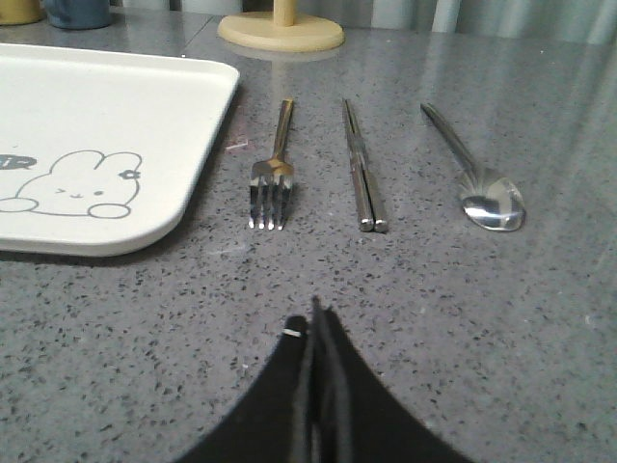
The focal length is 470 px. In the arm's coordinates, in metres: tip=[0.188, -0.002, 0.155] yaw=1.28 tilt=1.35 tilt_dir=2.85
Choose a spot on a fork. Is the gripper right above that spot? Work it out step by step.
Fork: at (273, 175)
Where the gripper would land: below the picture
Error right in the picture ≈ -0.021 m
Error up in the picture ≈ 0.147 m
Picture right, in the arm's axes = (cos(yaw), sin(yaw)) = (cos(1.28), sin(1.28)) = (0.287, 0.958)
Picture up, in the arm's axes = (-sin(yaw), cos(yaw)) = (-0.958, 0.287)
Move = error right · picture right + error up · picture up = -0.021 · (0.287, 0.958) + 0.147 · (-0.958, 0.287) = (-0.147, 0.022) m
Goal = tip + move = (0.188, -0.002) + (-0.147, 0.022) = (0.041, 0.020) m
Distance to move = √((-0.147)² + 0.022²) = 0.149 m
Lined up (within 0.02 m)? 0.149 ≥ 0.02, so no
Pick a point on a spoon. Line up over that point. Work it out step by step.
Spoon: at (477, 178)
Where the gripper would land: below the picture
Error right in the picture ≈ 0.104 m
Error up in the picture ≈ 0.183 m
Picture right, in the arm's axes = (cos(yaw), sin(yaw)) = (cos(1.28), sin(1.28)) = (0.287, 0.958)
Picture up, in the arm's axes = (-sin(yaw), cos(yaw)) = (-0.958, 0.287)
Move = error right · picture right + error up · picture up = 0.104 · (0.287, 0.958) + 0.183 · (-0.958, 0.287) = (-0.145, 0.152) m
Goal = tip + move = (0.188, -0.002) + (-0.145, 0.152) = (0.043, 0.150) m
Distance to move = √((-0.145)² + 0.152²) = 0.210 m
Lined up already (within 0.02 m)? 0.210 ≥ 0.02, so no
